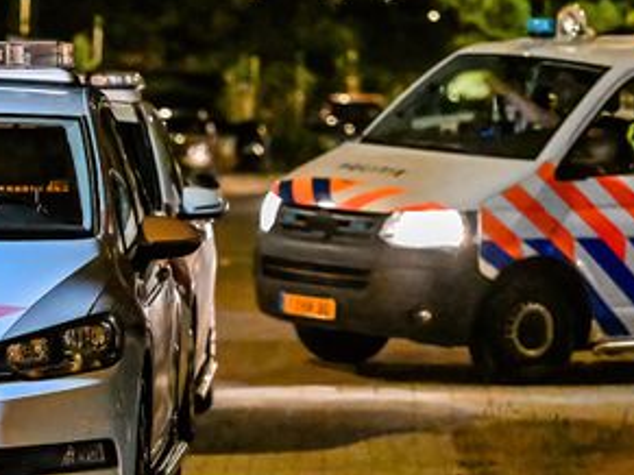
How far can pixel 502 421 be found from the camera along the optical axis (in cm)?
1536

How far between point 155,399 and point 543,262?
6722 mm

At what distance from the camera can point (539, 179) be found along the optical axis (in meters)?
17.6

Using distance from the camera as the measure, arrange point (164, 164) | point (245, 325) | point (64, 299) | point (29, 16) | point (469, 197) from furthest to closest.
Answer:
point (29, 16) → point (245, 325) → point (469, 197) → point (164, 164) → point (64, 299)

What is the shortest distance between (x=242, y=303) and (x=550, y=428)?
9.60 m

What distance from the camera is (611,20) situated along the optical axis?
179 feet

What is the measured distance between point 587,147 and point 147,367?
24.1ft

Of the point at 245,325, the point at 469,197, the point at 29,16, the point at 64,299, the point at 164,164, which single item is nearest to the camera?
the point at 64,299

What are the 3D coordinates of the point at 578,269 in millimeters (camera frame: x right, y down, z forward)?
(1500, 181, 17683)

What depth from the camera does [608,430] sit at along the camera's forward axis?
591 inches

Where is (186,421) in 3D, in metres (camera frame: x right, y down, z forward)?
(-0.55, 0.77, 12.85)

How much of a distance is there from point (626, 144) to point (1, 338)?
328 inches

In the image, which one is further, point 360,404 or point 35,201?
point 360,404

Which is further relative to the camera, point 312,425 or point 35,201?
point 312,425

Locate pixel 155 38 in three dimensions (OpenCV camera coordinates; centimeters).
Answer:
(-413, -512, 7846)

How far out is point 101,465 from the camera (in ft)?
33.9

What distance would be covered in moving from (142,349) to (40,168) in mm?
1669

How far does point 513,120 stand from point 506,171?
0.59 metres

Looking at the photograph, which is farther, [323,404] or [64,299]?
[323,404]

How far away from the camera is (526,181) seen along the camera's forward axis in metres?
17.6

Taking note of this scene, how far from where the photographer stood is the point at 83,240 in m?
11.0

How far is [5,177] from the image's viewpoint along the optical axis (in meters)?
12.8

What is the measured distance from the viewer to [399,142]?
61.3ft
